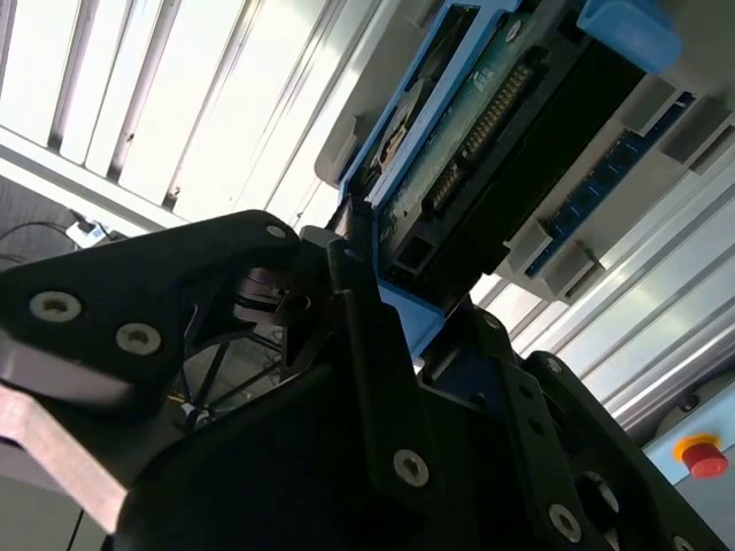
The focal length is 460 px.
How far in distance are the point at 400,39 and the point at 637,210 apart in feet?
0.63

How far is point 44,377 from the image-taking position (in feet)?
0.20

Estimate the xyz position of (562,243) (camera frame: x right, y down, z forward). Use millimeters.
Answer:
(126, -19, 290)

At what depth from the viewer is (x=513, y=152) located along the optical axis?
106mm

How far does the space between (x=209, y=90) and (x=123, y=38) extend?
5.5 centimetres

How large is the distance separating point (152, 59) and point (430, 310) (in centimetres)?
25.2

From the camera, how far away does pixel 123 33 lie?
0.27 m

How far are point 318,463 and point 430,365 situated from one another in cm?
6.7

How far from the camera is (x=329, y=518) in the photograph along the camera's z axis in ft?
0.20

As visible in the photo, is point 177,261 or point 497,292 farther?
point 497,292

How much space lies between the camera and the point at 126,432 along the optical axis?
2.52 inches

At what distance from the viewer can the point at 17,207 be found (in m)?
1.24

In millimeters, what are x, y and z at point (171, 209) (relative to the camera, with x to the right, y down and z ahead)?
(-139, -46, 327)

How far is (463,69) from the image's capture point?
0.13 m

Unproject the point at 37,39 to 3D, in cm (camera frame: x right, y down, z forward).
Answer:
(-19.5, -13.9, 26.9)

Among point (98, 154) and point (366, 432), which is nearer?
point (366, 432)

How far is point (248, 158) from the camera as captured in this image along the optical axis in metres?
0.30

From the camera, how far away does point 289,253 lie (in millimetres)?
107

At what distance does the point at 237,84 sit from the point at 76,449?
26.3 cm

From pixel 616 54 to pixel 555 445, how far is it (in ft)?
0.26

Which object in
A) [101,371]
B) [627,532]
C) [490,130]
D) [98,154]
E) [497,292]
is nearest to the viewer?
[101,371]

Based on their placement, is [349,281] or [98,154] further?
[98,154]

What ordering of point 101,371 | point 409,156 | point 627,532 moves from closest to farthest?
1. point 101,371
2. point 627,532
3. point 409,156
